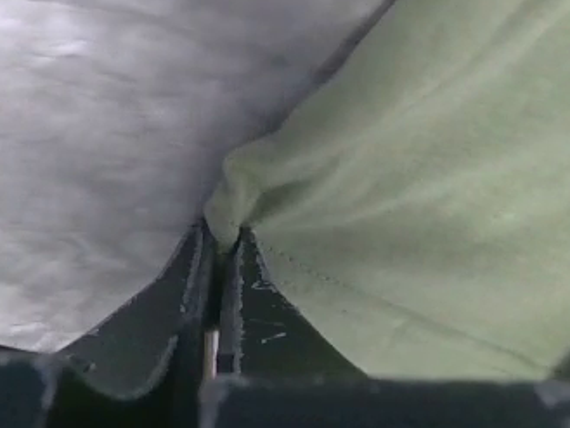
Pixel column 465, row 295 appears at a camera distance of 0.173 metres.
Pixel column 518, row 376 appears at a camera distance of 0.198 metres.
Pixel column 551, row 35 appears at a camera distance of 0.131 metres.
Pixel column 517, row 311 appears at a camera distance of 0.180 metres.
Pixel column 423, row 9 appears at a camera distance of 0.122 metres.
